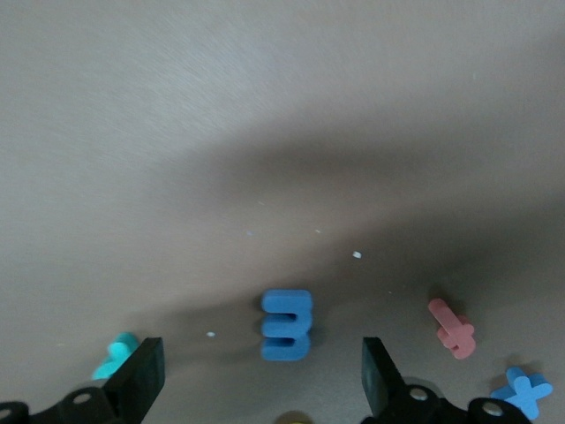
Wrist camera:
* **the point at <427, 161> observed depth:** 15.8 centimeters.
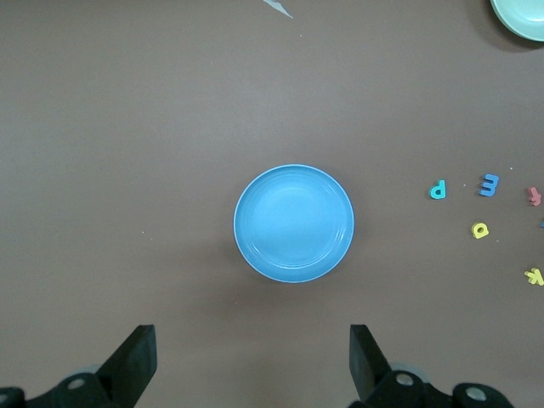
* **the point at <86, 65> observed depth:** 52.4 centimeters.
